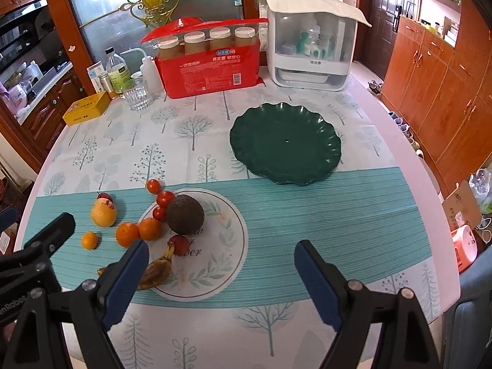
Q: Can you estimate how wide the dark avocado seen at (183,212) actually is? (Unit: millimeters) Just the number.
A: 64
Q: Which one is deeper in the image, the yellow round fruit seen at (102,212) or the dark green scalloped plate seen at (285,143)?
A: dark green scalloped plate
